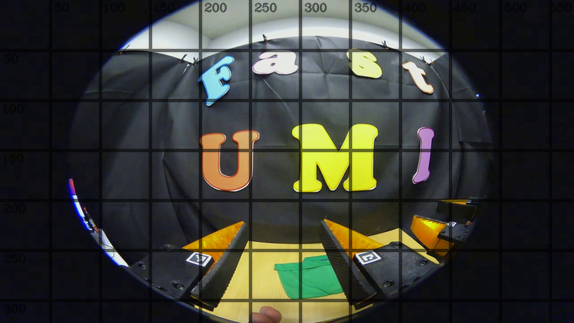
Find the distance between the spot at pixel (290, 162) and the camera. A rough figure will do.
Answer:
49 cm
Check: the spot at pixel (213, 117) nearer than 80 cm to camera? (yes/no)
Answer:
yes
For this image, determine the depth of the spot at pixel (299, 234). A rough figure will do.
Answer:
55 cm
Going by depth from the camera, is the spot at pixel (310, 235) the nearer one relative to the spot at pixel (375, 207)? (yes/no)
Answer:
no
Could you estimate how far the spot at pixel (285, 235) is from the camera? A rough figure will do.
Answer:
55 cm
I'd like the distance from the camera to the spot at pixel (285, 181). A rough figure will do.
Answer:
51 cm
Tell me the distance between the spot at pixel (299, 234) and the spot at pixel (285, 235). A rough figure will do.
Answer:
6 cm
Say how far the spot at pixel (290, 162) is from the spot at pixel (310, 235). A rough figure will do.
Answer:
37 cm
